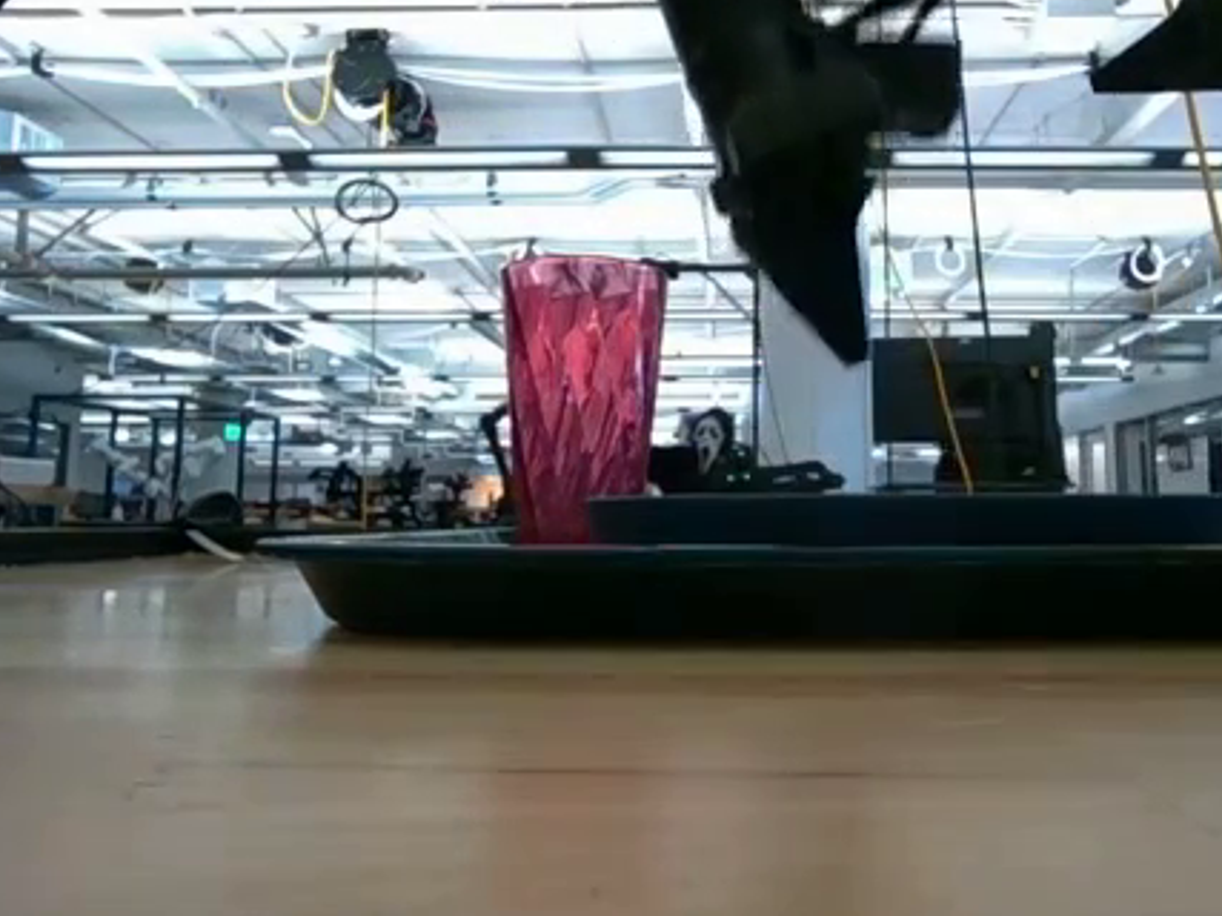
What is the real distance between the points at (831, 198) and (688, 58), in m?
0.084
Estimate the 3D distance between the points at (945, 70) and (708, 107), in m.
0.099
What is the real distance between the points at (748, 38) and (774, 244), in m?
0.085
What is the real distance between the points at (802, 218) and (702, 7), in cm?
9.7
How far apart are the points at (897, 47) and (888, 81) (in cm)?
1.5
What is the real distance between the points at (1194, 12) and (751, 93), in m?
0.210
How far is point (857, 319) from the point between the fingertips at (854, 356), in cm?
2.0
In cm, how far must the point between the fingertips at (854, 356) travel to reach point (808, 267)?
4.5
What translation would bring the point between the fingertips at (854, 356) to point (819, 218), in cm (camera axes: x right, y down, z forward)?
-1.7, -5.6, -1.8
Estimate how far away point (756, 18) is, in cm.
38.3
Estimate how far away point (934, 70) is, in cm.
38.4
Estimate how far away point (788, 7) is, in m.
0.391
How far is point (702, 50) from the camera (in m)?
0.388
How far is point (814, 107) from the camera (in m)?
0.317
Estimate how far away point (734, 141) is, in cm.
31.8
